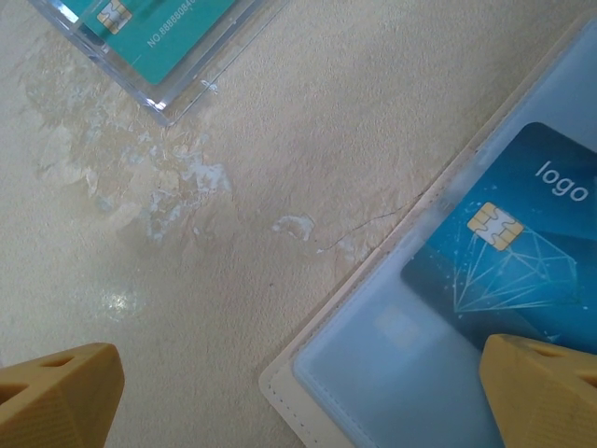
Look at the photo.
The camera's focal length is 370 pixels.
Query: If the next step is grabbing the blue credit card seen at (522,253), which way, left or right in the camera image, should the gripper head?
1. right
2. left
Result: 1.
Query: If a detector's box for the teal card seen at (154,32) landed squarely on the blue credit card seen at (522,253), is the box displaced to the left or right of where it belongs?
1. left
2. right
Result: 2.
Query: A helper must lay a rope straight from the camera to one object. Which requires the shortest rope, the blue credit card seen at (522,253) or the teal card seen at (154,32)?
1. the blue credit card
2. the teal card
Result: 1.
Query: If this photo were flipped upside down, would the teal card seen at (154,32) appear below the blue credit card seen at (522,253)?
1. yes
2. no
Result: 1.
